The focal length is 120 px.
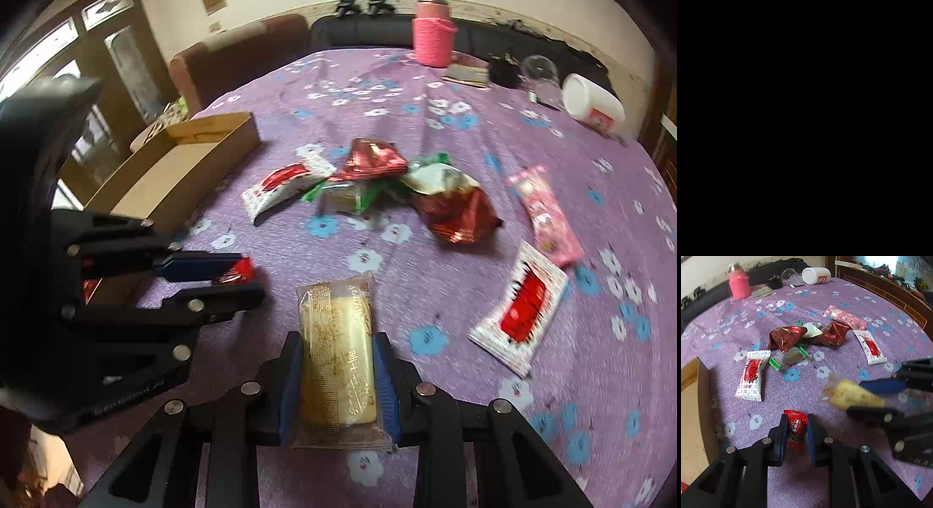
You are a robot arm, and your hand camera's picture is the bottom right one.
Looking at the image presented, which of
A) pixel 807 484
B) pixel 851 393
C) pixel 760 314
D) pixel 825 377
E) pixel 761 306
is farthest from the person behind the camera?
pixel 761 306

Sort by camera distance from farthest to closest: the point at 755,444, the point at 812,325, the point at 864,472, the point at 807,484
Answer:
the point at 812,325 > the point at 807,484 > the point at 755,444 > the point at 864,472

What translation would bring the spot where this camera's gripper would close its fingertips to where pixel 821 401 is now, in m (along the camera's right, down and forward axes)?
(0.027, -0.017, 0.010)

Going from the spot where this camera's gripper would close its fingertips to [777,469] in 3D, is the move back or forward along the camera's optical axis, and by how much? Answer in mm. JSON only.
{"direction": "back", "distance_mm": 30}

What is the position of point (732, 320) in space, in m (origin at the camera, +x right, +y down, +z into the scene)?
(-0.206, -0.179, 0.256)

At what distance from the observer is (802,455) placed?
107mm

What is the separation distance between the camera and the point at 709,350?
19.1cm

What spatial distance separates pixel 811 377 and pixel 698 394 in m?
0.15

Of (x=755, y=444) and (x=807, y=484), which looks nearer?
(x=755, y=444)

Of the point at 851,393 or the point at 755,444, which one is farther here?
the point at 851,393

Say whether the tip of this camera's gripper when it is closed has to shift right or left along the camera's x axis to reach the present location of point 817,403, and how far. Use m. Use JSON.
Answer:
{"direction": "right", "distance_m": 0.023}

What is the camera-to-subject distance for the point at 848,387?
0.13m

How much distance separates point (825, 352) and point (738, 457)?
0.17 meters

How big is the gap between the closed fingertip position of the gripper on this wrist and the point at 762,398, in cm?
5.0

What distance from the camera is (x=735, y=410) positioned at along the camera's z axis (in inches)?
5.18

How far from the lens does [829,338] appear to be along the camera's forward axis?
0.507ft

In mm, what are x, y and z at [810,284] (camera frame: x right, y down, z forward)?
(26, -422, 385)

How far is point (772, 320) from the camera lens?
0.735 feet

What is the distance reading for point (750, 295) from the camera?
36.3 centimetres

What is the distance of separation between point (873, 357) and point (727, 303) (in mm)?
572

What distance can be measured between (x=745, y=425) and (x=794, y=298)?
1.158ft

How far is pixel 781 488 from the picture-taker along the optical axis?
0.282 feet

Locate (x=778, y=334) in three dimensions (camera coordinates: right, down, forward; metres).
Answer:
(-0.040, -0.068, 0.156)

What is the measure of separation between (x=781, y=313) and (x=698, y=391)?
23.0 cm

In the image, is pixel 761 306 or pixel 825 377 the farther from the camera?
pixel 761 306

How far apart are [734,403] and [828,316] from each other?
0.780 ft

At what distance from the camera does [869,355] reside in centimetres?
16.5
